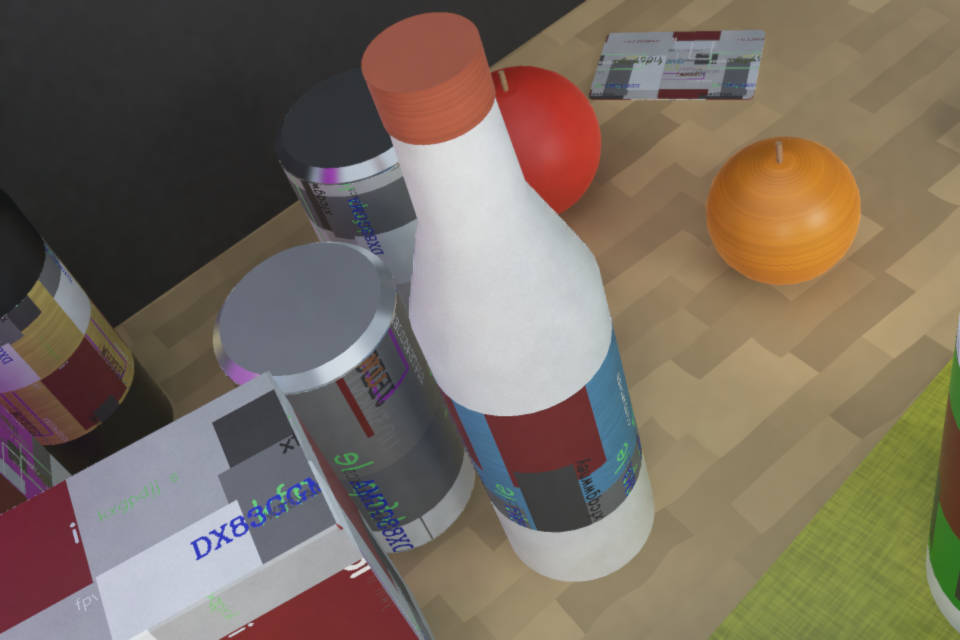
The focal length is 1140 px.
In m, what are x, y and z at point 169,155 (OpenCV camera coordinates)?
(-0.149, -0.079, 0.544)

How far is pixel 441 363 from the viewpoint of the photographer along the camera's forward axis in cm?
33.7

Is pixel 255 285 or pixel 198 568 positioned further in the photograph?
pixel 255 285

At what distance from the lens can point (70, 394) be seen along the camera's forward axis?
1.536 feet

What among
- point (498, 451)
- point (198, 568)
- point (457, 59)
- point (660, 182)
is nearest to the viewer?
point (457, 59)

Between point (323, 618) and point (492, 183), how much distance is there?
128 mm

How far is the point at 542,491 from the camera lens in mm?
381

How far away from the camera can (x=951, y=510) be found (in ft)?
1.133

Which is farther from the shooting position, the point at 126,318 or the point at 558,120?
the point at 126,318

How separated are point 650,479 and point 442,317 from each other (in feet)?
0.534

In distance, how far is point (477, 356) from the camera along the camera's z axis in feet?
1.074

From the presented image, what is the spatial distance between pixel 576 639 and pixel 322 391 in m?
0.137

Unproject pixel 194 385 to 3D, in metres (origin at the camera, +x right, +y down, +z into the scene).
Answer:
(-0.136, 0.031, 0.542)

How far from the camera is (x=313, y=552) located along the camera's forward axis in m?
0.293

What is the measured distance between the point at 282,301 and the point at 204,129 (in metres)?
0.192

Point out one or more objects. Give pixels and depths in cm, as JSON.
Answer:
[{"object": "card", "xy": [679, 65], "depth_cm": 60.1}, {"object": "can", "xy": [352, 383], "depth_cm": 37.3}]

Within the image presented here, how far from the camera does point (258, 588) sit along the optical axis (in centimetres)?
29.2

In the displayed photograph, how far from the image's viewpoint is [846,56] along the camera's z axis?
57.7 cm
